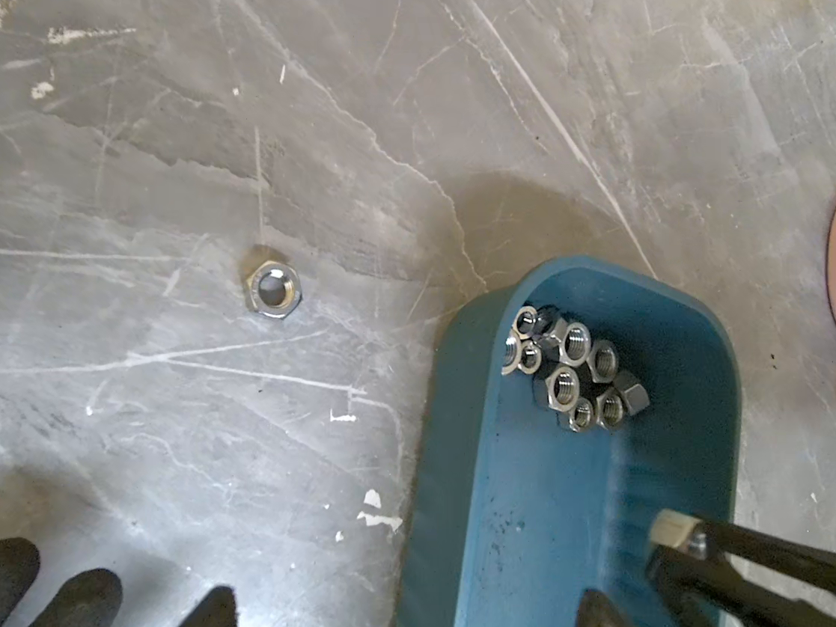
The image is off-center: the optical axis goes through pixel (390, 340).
**What is the position of the small nut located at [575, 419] relative to the gripper's fingertip point, as x, y, z in millimeters with camera axes x right, y down, z forward?**
104, -4, 196

